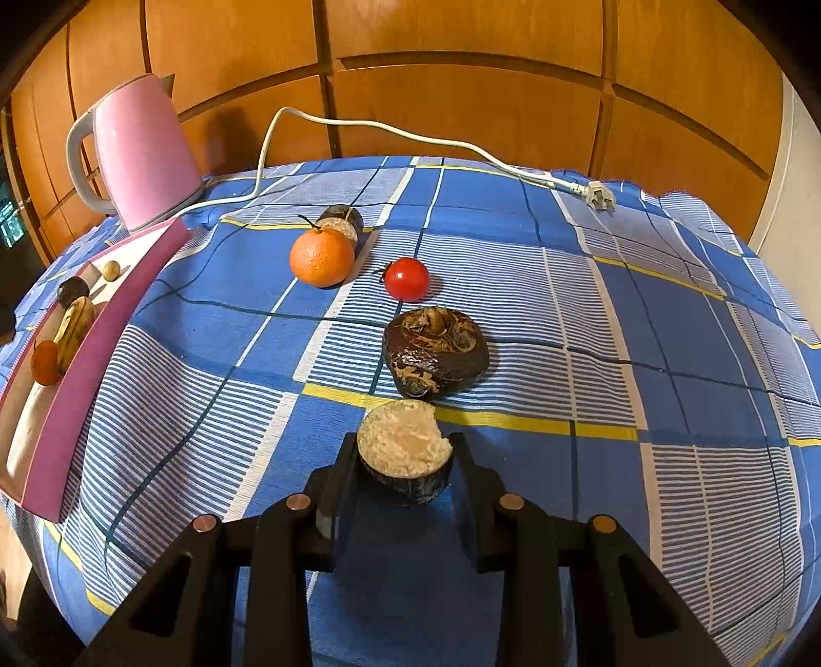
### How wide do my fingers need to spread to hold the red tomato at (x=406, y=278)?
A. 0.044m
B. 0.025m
B.

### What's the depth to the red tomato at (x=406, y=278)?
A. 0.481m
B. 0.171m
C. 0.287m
B.

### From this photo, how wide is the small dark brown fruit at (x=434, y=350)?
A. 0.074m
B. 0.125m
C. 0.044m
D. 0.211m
C.

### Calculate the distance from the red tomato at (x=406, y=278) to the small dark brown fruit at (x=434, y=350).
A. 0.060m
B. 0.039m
A.

